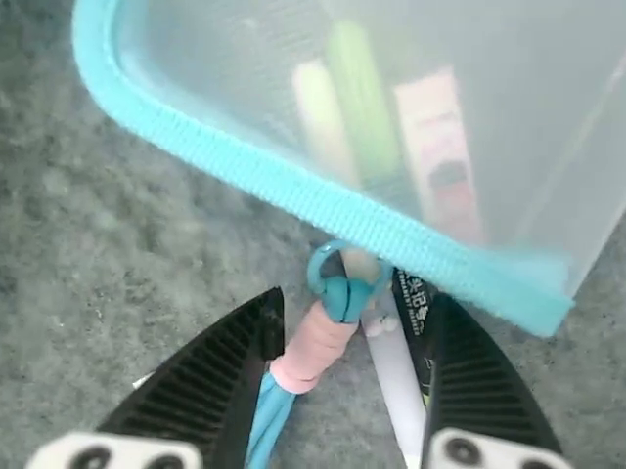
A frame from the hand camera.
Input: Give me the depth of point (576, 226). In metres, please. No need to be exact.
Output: 0.14 m
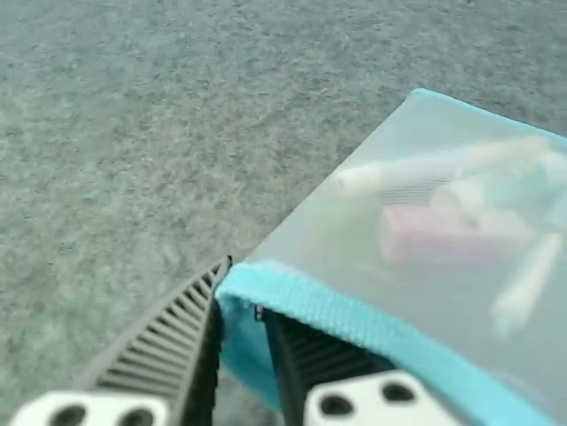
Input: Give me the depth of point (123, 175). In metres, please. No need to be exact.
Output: 0.23 m
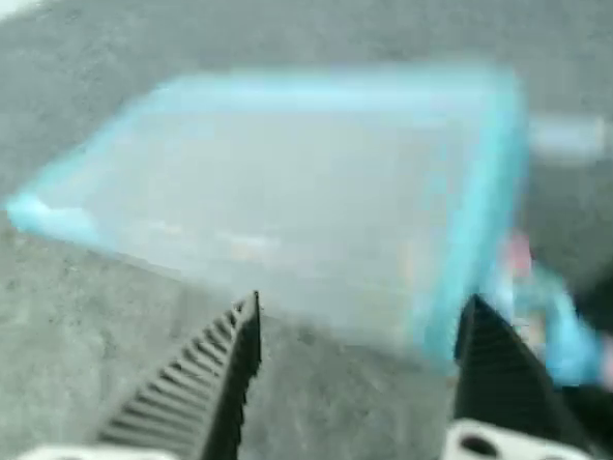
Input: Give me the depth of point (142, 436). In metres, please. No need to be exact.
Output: 0.08 m
